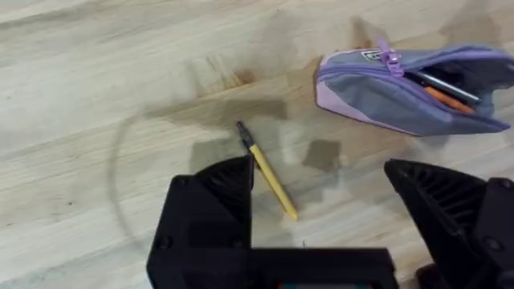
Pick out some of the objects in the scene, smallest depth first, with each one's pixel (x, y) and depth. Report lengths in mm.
- purple gray pencil case: [371, 86]; 310 mm
- orange pen: [442, 97]; 363 mm
- yellow pen: [267, 172]; 372 mm

